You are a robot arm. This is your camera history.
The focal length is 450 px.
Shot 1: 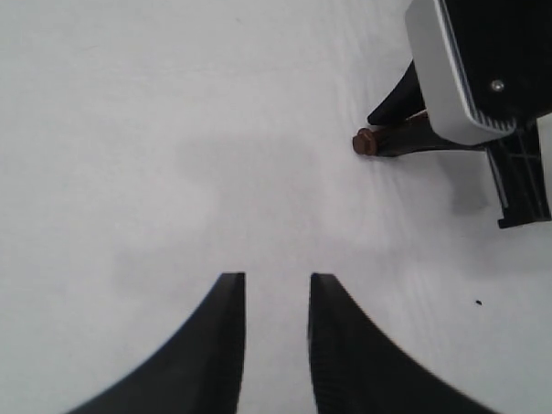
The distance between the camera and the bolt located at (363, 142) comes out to 0.325 m.
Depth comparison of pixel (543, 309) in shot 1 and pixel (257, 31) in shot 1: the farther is pixel (257, 31) in shot 1.
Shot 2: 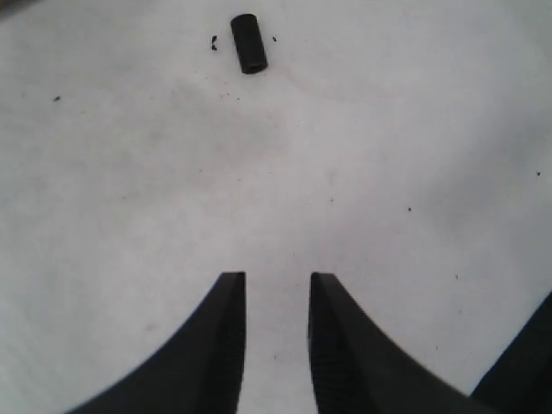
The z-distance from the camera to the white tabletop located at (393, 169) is 0.321 m.
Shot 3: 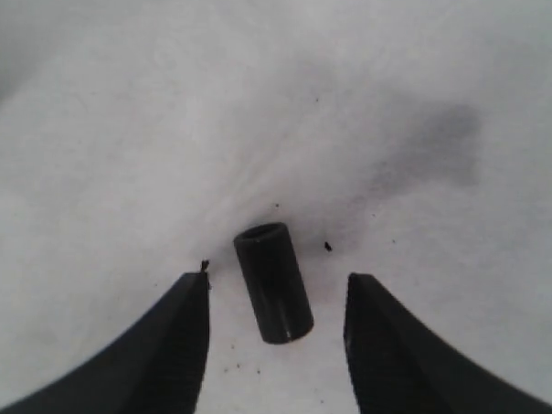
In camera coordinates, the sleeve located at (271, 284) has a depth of 0.146 m.
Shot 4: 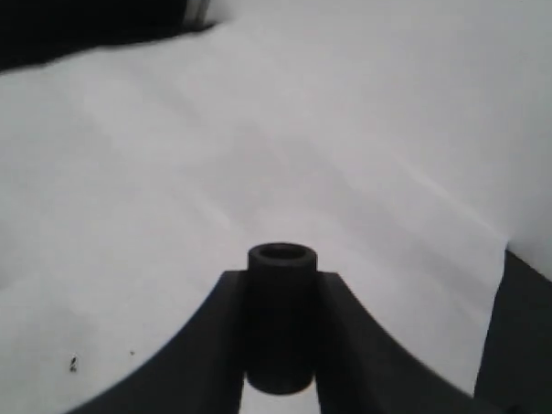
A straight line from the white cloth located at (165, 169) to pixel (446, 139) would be 0.388 m long.
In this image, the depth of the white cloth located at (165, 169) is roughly 0.525 m.
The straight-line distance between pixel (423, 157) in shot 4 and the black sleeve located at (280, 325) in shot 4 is 0.603 m.
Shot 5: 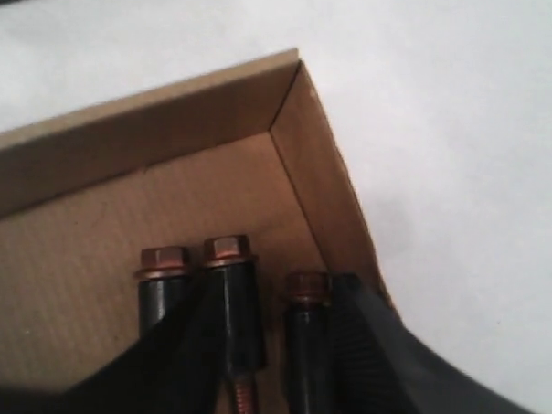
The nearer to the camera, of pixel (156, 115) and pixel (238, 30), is pixel (156, 115).
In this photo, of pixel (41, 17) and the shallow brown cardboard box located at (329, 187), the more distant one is pixel (41, 17).
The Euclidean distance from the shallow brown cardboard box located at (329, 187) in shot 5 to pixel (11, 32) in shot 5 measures 0.132 m.
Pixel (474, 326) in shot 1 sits 0.301 m from the camera.
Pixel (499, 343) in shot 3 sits 0.167 m from the camera.
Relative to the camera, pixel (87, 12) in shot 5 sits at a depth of 0.176 m.
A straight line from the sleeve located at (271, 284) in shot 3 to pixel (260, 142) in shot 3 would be 0.048 m long.
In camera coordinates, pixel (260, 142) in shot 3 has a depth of 0.155 m.
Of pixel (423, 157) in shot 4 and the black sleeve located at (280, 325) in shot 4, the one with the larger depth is pixel (423, 157) in shot 4.
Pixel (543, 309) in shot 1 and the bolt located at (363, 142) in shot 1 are 0.165 m apart.
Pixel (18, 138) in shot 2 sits 0.272 m from the camera.
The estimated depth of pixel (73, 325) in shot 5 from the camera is 0.152 m.
